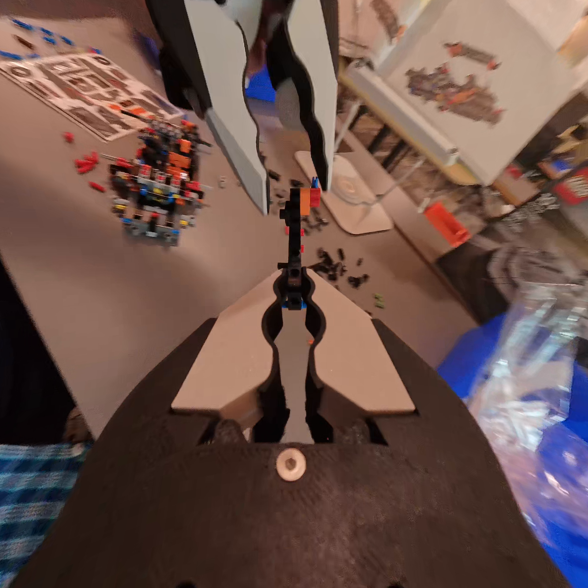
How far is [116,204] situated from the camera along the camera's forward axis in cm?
27.5

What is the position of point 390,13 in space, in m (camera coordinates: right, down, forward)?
(0.132, -0.385, 0.339)

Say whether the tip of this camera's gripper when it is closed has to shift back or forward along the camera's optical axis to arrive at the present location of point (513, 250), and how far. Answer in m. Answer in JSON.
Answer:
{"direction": "forward", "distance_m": 0.296}

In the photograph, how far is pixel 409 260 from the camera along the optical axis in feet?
1.691

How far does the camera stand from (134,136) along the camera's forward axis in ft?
1.135

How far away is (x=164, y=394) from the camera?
0.066 m

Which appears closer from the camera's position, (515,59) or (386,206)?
(515,59)

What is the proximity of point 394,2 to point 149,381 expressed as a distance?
530mm

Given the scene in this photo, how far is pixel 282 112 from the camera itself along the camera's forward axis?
0.190 meters

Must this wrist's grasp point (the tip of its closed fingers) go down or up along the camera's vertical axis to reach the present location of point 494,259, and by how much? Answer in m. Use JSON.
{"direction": "up", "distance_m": 0.052}

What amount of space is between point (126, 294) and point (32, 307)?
65 millimetres

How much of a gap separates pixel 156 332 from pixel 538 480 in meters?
0.451

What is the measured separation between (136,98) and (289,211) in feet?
1.310

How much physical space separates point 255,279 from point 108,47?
1.598 ft

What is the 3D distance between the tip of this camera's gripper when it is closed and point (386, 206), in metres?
0.521

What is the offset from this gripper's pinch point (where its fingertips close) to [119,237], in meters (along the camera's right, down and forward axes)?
(-0.189, -0.046, 0.115)

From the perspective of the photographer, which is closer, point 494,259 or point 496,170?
point 496,170

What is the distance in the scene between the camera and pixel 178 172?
0.318 metres

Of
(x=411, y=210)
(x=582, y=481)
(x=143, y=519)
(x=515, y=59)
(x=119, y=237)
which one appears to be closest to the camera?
(x=143, y=519)

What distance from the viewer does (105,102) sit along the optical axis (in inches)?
13.89

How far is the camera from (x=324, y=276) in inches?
14.93

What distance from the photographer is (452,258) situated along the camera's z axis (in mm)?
530

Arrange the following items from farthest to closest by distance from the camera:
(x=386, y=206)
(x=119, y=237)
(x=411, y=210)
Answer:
(x=411, y=210)
(x=386, y=206)
(x=119, y=237)

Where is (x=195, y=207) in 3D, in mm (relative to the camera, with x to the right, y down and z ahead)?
(-133, -117, 332)

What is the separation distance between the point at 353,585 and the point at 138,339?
245 mm

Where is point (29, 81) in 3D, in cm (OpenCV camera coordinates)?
(-33.4, -26.8, 31.2)

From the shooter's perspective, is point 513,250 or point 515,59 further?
point 513,250
